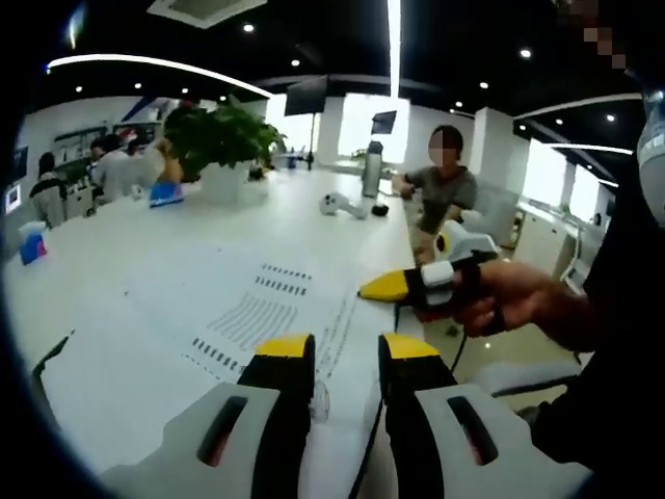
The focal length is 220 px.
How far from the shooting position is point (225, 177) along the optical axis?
557mm

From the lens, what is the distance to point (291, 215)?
54.2 centimetres

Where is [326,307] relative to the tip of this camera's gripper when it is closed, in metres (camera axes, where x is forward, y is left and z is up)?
(0.103, 0.014, -0.018)

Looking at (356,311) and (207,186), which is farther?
(207,186)

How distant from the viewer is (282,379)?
6.6 cm

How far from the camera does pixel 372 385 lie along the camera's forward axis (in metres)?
0.14

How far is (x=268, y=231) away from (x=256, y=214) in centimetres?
12.6

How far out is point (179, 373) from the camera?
114 millimetres

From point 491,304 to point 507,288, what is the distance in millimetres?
28

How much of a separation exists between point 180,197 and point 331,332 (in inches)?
27.61

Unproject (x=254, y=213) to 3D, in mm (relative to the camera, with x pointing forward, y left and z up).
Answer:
(531, 227, 76)

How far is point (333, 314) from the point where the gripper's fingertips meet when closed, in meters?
0.10

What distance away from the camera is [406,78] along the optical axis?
11.577ft

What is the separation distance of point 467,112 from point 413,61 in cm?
233.8

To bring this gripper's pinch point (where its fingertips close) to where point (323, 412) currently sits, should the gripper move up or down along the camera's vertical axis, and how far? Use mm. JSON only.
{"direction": "down", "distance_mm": 64}

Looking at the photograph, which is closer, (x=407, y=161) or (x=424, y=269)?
(x=424, y=269)

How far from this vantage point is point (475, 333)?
0.21 meters

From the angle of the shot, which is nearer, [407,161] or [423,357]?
[423,357]

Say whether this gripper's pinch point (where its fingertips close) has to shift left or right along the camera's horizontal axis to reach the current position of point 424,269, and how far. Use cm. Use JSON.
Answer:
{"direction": "right", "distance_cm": 8.6}

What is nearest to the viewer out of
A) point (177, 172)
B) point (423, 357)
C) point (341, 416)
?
point (423, 357)

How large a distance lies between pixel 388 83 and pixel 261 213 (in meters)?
5.08

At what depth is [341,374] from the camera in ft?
0.49

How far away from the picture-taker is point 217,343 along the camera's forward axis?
6.09 inches

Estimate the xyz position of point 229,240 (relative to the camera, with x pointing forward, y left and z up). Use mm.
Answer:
(366, 207, 5)

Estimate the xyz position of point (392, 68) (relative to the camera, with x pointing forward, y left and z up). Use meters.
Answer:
(2.822, -0.857, 3.003)

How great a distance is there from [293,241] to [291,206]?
0.872ft

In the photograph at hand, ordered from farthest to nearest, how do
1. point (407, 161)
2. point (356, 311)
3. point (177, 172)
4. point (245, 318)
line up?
point (407, 161)
point (177, 172)
point (356, 311)
point (245, 318)
